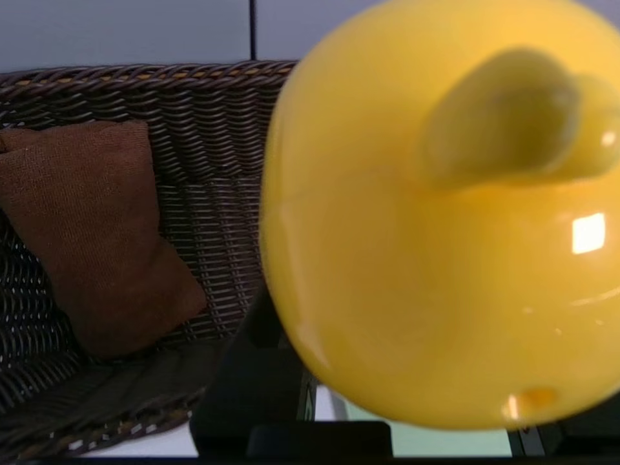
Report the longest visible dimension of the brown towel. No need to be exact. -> Best guess, 133 mm.
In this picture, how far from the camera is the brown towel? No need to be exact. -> Estimated at 220 mm.
